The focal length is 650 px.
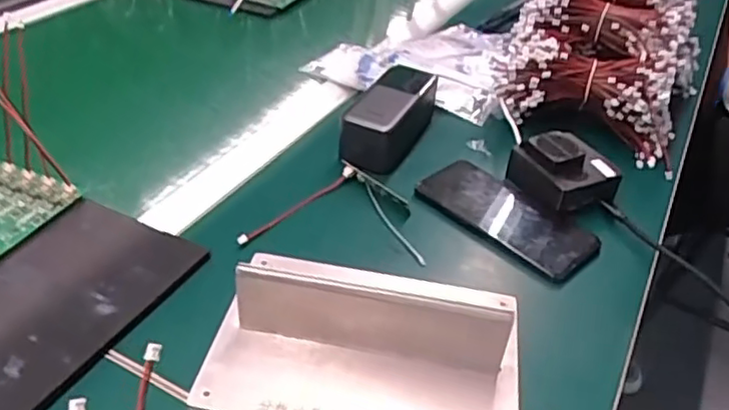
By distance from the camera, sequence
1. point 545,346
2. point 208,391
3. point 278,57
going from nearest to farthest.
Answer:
1. point 208,391
2. point 545,346
3. point 278,57

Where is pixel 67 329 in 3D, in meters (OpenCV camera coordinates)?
(-0.199, 0.084, 0.434)

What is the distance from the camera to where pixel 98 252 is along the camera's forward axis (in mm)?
492

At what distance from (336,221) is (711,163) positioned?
92.7 centimetres

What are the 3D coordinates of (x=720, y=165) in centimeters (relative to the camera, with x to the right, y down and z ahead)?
(65.6, -7.3, 119.3)

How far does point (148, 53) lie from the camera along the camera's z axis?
1060 mm

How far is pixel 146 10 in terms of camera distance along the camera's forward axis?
3.293 feet

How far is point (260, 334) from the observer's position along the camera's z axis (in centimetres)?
43.5

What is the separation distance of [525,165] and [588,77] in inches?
5.28

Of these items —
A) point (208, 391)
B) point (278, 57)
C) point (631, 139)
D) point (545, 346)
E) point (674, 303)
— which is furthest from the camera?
point (674, 303)

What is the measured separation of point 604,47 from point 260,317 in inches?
18.89

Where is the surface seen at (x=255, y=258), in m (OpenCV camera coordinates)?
(-0.083, 0.041, 0.497)

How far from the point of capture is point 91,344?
0.423 m

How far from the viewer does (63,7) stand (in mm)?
1028

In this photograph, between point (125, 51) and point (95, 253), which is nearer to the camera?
point (95, 253)

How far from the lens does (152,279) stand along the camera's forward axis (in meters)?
0.470

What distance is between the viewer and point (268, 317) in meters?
0.428

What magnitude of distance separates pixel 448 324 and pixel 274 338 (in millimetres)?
116

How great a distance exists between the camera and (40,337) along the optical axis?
16.80 inches

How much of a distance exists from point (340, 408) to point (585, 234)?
10.53 inches

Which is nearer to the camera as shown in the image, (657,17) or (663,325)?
(657,17)

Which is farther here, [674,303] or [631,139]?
[674,303]

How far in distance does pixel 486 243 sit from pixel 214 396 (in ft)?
0.813
